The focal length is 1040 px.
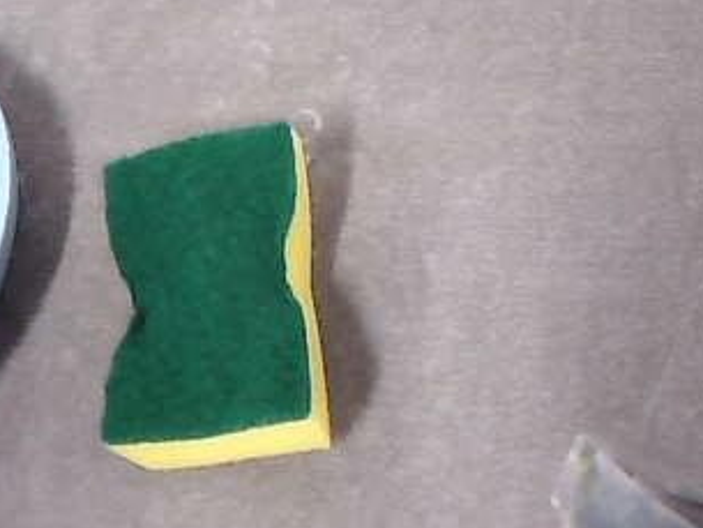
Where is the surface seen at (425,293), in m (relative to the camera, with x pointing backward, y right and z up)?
(-0.325, 0.022, -0.009)

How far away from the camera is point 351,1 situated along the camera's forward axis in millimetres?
376

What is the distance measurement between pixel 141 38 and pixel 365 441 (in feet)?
0.611

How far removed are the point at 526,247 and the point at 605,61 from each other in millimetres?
66

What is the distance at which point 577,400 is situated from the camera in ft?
0.988

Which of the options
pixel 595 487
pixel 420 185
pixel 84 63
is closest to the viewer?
pixel 595 487

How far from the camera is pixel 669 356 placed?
0.299m

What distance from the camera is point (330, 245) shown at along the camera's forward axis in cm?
34.0

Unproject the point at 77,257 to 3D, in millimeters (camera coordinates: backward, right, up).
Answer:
(-368, -99, 3)

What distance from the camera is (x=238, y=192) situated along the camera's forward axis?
31.9cm

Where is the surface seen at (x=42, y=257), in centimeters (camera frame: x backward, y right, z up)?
(-37.3, -11.4, 0.3)

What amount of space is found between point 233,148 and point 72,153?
0.095 m

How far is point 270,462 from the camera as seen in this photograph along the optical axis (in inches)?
12.53

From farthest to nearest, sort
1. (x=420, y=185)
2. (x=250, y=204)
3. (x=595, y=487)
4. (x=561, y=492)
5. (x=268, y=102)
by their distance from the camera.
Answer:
(x=268, y=102) → (x=420, y=185) → (x=250, y=204) → (x=561, y=492) → (x=595, y=487)

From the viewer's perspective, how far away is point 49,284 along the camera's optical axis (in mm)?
368

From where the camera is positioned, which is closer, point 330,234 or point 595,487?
point 595,487

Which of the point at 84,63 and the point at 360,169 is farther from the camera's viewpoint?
the point at 84,63

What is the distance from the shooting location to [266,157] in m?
0.322

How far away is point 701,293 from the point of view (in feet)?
0.993

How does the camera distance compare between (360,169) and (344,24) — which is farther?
(344,24)

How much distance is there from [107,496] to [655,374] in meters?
0.170

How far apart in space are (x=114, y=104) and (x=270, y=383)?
0.152 m

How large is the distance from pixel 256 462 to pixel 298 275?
5.9cm
